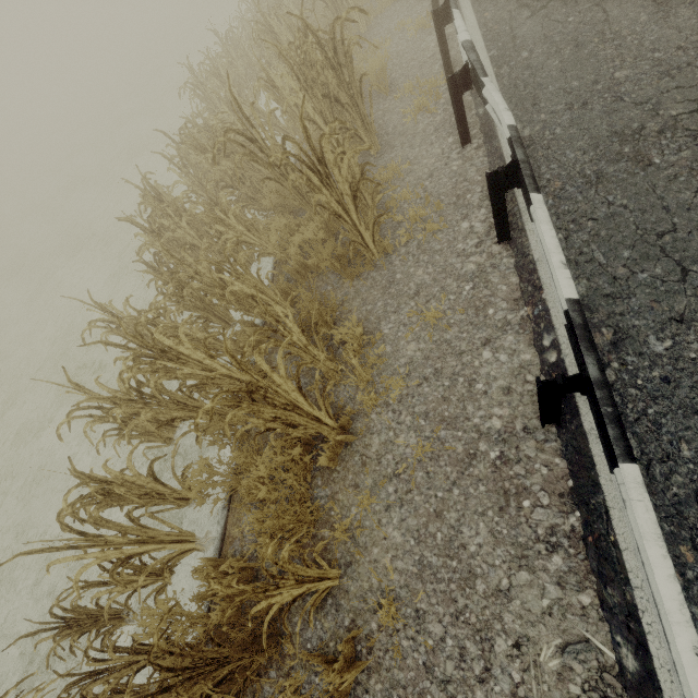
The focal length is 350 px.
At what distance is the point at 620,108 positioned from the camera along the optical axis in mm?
3643

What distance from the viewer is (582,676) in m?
2.09

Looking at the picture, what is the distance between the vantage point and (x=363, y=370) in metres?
3.83

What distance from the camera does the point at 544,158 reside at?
12.6 feet

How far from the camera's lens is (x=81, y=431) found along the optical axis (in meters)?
7.09

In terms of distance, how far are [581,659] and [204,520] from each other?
4.06m

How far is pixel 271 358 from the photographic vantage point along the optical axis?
4750 mm

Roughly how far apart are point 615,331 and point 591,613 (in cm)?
196

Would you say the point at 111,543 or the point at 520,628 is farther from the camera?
the point at 111,543

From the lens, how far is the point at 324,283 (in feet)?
15.9

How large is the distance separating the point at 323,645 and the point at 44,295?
50.3ft

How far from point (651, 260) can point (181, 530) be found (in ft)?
17.7

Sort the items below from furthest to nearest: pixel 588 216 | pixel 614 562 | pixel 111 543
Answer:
pixel 111 543 → pixel 588 216 → pixel 614 562

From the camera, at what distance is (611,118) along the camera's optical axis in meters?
3.64

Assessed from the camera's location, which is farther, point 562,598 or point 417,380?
point 417,380

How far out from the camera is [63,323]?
34.2ft

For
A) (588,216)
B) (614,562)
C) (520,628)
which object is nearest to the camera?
(614,562)

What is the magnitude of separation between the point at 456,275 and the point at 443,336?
0.78 m

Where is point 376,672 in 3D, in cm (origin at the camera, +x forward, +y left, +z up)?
(258, -21, -239)

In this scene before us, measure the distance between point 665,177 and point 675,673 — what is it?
141 inches

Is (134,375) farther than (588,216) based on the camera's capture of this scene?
Yes
